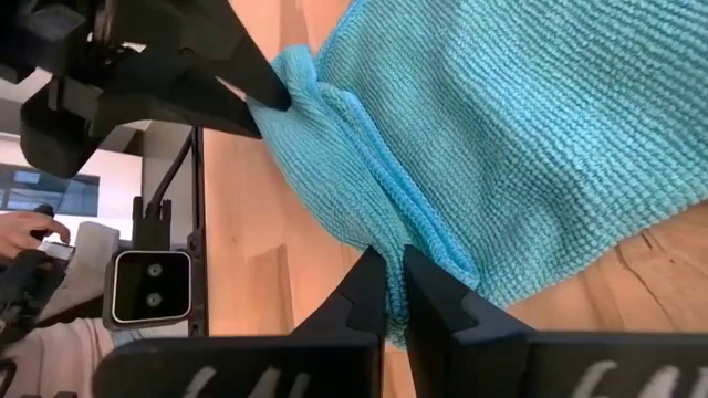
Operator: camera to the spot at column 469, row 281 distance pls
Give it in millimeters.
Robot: 96 millimeters
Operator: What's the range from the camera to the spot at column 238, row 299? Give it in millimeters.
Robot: 177 millimeters
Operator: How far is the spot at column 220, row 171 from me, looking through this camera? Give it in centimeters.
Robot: 20.1 centimeters
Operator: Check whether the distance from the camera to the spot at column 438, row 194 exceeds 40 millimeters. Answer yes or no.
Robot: Yes
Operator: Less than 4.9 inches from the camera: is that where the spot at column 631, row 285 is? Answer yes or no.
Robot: Yes
